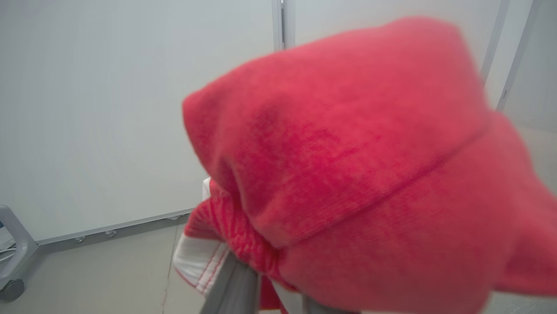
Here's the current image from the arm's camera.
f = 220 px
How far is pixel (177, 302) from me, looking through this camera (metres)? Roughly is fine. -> ~0.56 m
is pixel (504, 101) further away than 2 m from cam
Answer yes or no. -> no
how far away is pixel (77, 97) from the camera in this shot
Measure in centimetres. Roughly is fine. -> ~57 cm
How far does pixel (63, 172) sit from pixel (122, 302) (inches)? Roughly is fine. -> ~17 in
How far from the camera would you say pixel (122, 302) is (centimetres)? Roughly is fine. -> ~56 cm
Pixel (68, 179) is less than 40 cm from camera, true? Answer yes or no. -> no
